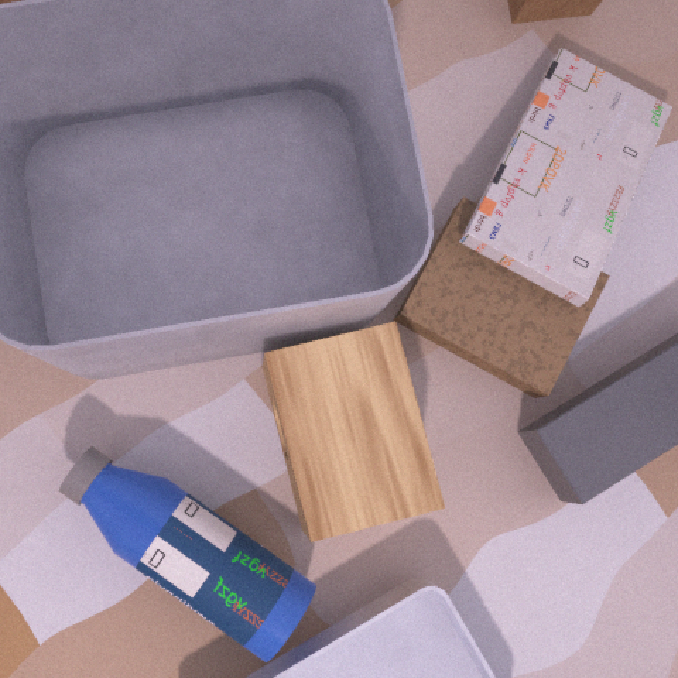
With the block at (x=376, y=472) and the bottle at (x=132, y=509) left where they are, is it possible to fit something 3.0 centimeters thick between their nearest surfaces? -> No.
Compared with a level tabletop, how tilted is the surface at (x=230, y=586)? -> ~0 degrees.
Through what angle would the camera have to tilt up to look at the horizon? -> ~81 degrees.
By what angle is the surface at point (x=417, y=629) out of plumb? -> ~90 degrees.
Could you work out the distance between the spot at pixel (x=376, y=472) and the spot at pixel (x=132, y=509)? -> ~12.8 centimeters.
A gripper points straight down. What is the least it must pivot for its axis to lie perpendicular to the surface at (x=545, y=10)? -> ~90 degrees.
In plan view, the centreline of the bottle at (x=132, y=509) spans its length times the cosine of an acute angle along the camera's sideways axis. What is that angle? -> ~34 degrees.
